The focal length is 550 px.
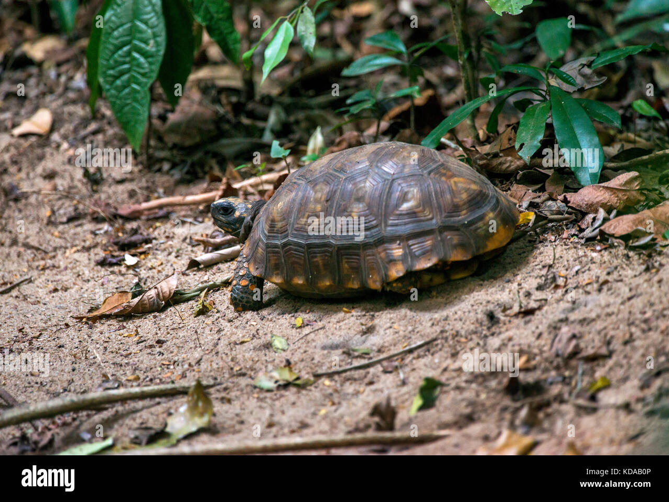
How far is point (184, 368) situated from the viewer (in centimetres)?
362

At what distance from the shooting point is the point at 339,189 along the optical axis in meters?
3.93

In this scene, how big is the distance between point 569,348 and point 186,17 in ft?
15.3

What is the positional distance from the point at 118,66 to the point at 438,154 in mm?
2968

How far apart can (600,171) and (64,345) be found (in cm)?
412

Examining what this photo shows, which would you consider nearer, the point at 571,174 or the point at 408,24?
the point at 571,174

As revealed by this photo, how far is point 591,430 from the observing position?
246 centimetres

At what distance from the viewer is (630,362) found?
2.76 meters

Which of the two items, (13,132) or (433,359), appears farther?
(13,132)

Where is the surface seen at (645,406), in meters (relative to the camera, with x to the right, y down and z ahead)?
(1.41, 0.71, 2.49)

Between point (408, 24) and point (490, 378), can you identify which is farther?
point (408, 24)

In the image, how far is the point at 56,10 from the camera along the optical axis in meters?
7.62

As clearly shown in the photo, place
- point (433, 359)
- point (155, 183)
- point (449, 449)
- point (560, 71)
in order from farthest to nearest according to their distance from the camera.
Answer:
point (155, 183) → point (560, 71) → point (433, 359) → point (449, 449)

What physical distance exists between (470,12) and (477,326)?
6.99 metres

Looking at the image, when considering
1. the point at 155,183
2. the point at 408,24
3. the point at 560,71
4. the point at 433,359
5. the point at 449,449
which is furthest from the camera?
the point at 408,24

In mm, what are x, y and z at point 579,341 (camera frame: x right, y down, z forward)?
(1314, 487, 2943)

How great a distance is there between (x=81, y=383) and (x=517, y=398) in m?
2.70

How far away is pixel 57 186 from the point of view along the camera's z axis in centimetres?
667

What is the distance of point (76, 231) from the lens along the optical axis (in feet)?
19.9

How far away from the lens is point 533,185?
456cm

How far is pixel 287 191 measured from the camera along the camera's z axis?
4204mm

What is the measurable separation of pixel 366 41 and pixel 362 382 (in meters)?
3.67

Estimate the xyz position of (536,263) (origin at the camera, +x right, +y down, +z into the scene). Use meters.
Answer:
(1.39, 0.09, 3.77)
